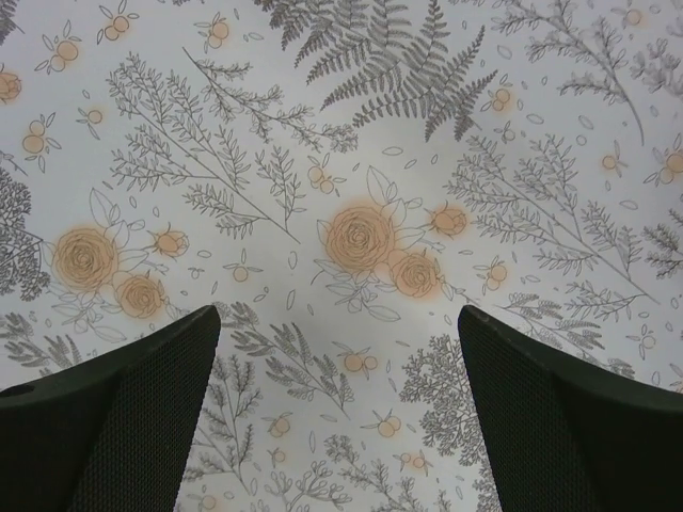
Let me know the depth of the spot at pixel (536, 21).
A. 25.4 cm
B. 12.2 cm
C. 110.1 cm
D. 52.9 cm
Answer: A
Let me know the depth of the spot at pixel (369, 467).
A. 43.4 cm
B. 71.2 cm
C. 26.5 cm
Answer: C
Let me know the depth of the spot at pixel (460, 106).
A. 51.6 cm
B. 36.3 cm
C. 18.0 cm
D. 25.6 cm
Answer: D
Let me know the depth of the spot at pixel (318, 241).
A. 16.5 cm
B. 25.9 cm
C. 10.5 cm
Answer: B
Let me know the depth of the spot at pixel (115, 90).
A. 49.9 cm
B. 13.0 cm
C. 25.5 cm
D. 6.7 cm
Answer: C
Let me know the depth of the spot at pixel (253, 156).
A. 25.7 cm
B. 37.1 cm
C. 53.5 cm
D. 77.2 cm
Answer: A
